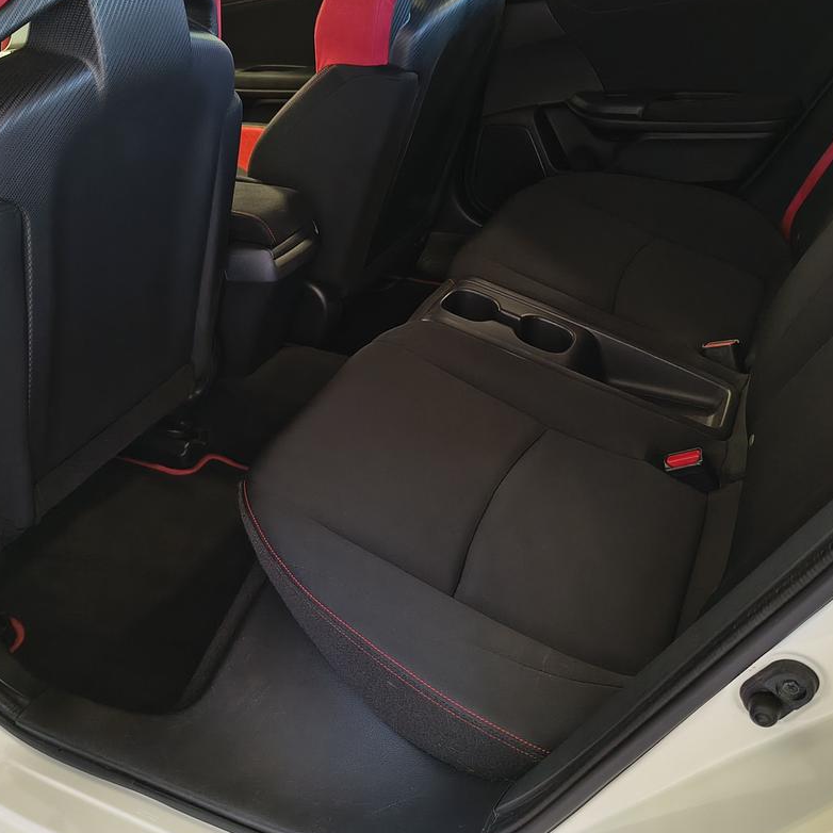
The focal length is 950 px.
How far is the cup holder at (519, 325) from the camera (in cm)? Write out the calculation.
Endpoints: (446, 296), (573, 346)
True size ≈ 18.3 cm
Size in the image = √((573 - 446)² + (346 - 296)²) = 136 px
Depth = focal length · true size / size in the image = 950 · 18.3 / 136 = 127.8 cm
